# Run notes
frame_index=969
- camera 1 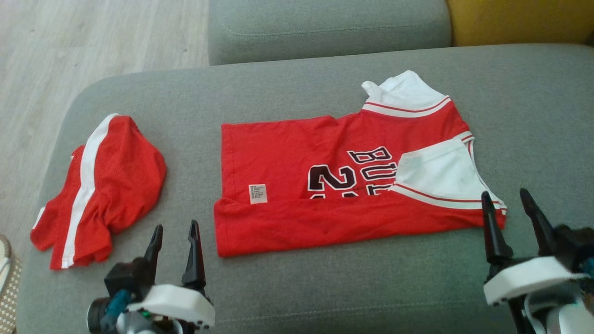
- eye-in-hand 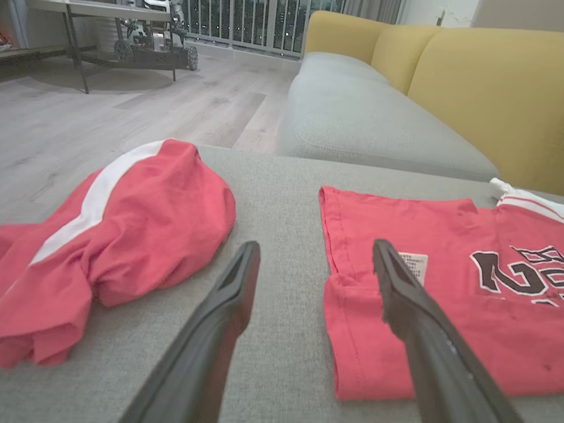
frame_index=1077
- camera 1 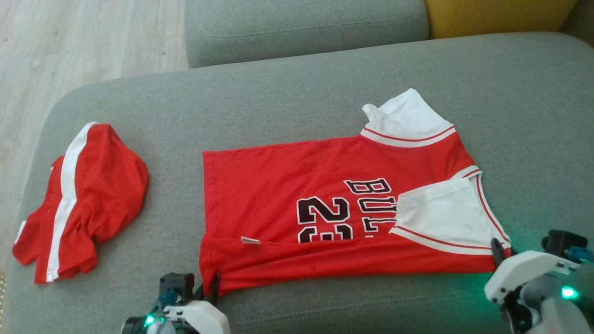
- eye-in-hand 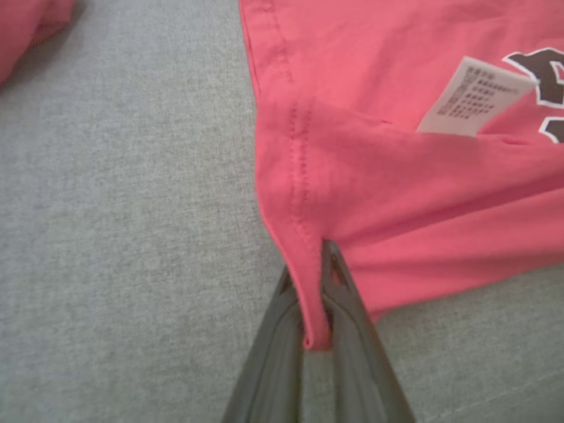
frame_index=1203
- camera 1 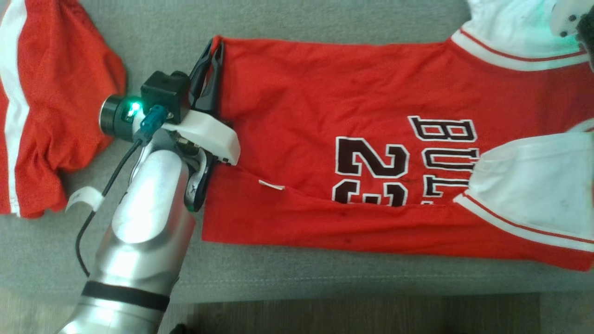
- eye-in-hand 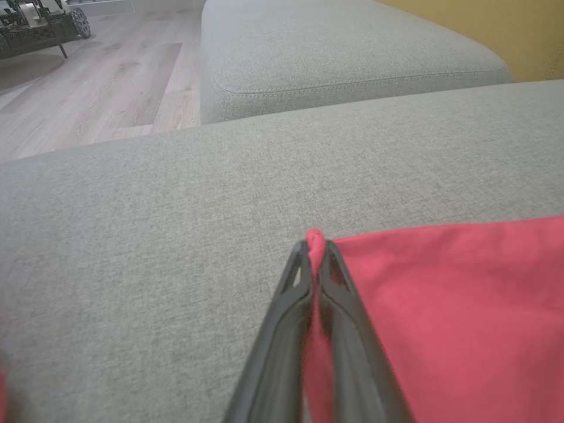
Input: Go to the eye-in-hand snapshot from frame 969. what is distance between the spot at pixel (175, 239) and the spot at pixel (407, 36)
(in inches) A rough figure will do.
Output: Around 81 in.
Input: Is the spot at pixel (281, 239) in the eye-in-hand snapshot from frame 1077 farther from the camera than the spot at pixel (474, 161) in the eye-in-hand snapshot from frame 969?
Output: No.
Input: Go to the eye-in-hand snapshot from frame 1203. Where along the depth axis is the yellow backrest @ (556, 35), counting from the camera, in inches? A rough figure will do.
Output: Around 17 in.
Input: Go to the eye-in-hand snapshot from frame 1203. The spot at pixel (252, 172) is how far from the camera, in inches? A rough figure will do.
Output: Around 8 in.
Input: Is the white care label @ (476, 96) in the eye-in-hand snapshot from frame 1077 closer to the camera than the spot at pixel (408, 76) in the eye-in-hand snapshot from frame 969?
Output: Yes.
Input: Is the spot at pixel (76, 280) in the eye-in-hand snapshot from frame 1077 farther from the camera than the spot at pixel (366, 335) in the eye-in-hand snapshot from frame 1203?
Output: Yes.
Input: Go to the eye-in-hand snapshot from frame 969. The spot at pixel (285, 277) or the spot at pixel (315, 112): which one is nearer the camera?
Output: The spot at pixel (285, 277).
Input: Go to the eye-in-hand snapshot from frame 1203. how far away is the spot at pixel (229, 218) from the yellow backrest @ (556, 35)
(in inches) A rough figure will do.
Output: Around 26 in.
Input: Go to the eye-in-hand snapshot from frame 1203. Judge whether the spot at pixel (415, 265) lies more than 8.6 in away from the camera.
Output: No.
